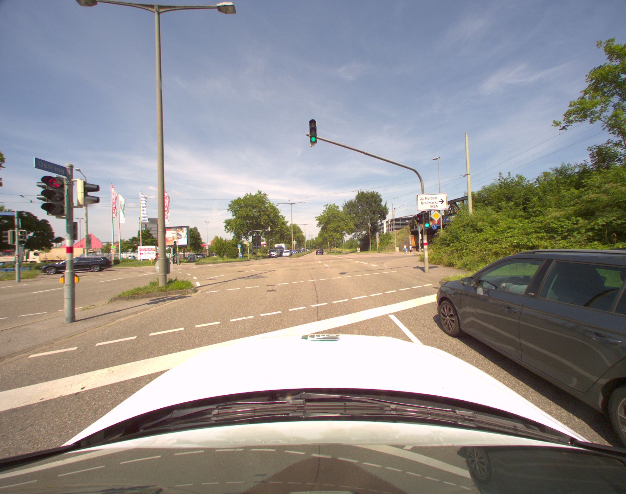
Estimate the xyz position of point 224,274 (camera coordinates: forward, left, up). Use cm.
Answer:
(1459, 581, -175)

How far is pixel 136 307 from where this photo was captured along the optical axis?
6.27 metres

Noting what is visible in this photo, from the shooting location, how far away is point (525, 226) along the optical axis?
37.4 ft

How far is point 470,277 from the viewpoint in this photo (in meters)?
3.29

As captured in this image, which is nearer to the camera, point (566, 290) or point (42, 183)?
point (566, 290)

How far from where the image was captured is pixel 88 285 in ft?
38.9

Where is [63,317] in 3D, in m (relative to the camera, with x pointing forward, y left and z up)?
(5.54, 6.00, -1.68)

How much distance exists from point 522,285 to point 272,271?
14.2 m

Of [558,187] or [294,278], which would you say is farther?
[558,187]

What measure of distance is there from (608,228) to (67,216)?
1605 centimetres

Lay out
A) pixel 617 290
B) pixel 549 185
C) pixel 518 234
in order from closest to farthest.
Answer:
pixel 617 290, pixel 518 234, pixel 549 185

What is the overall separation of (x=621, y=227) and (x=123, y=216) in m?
53.8

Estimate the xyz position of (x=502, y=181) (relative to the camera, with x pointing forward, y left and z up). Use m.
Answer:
(19.66, -15.52, 5.31)

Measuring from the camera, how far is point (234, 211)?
1811 inches

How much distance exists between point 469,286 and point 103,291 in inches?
493

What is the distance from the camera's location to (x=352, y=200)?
6581cm

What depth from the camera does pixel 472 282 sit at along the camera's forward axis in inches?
129

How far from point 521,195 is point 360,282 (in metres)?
15.9

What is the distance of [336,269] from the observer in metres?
15.4

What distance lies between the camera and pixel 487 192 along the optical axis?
63.1 ft

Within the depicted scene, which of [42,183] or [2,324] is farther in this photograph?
[2,324]

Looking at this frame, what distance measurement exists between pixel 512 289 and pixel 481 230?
1554 centimetres

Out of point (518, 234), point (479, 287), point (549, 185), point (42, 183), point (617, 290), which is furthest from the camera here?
point (549, 185)
